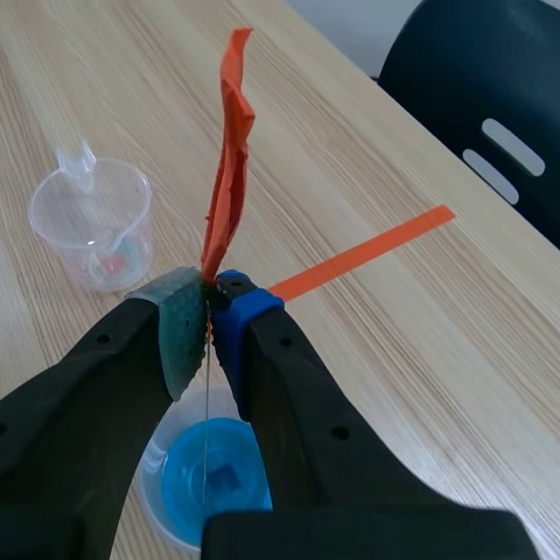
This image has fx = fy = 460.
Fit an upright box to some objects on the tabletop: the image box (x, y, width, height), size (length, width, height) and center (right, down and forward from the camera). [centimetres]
clear plastic cup: [29, 142, 123, 150]; [9.6, 9.1, 8.6]; [-15.1, -3.9, 38.4] cm

